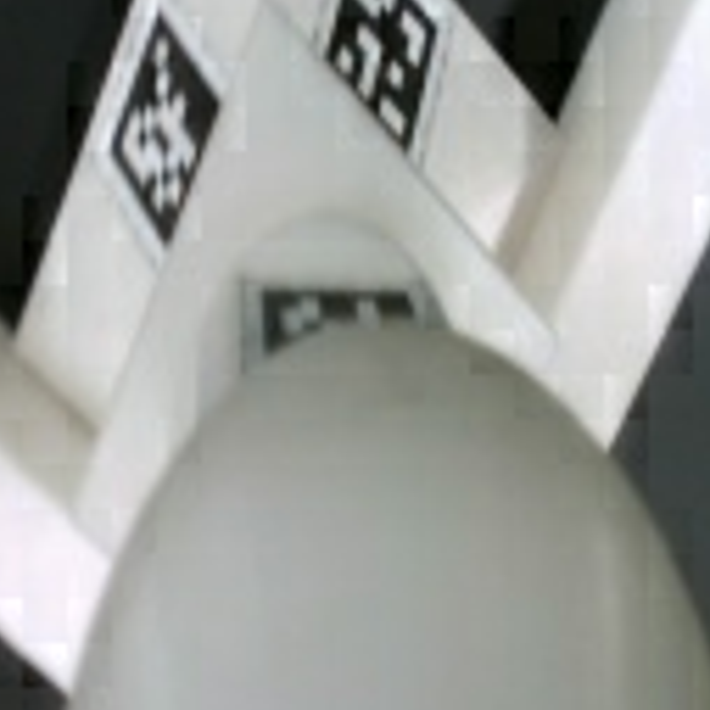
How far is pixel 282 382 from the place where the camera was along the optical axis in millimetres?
73

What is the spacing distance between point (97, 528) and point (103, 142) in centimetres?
5.6

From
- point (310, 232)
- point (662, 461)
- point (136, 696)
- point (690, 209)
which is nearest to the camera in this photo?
point (136, 696)

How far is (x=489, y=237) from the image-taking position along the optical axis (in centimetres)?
18.4

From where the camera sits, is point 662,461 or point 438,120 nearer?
point 438,120

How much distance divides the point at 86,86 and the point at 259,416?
0.127 metres

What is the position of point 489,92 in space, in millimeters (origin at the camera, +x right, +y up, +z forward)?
(27, 30, 183)

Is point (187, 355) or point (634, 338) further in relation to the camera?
point (634, 338)

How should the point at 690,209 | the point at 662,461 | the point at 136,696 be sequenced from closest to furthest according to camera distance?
the point at 136,696 < the point at 690,209 < the point at 662,461

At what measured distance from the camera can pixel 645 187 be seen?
6.75 inches

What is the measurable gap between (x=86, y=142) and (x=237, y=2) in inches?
1.45

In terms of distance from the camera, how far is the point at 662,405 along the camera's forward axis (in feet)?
0.715

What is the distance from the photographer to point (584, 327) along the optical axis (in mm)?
176

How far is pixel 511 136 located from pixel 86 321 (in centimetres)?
9.0

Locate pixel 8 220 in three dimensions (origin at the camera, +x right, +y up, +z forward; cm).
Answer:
(-7.5, 1.6, 18.6)

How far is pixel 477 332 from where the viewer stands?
5.42 inches

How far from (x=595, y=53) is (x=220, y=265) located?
0.100 metres

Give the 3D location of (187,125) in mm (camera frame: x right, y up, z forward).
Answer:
(-32, 25, 167)

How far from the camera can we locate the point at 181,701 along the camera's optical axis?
0.200ft

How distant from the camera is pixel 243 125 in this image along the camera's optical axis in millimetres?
126

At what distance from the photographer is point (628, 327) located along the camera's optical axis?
0.580 ft

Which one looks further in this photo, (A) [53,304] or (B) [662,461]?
(B) [662,461]

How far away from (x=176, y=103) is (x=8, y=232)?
0.150ft
